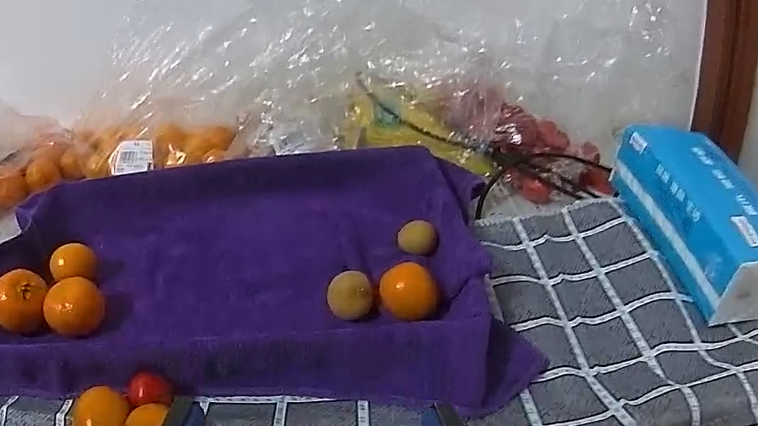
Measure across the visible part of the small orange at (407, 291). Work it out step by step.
True span: about 3.3 cm
Edge pixels: (379, 291), (438, 291)
Apparent span = 438 - 379 = 59 px
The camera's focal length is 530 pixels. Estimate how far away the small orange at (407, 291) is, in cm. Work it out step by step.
Distance from the camera = focal length * true span / apparent span = 530 * 3.3 / 59 = 29.6 cm
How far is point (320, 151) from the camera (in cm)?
43.4
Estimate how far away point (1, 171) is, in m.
0.484
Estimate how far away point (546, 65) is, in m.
0.426
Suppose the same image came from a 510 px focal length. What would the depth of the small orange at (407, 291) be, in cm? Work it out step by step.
Distance from the camera = focal length * true span / apparent span = 510 * 3.3 / 59 = 28.5 cm
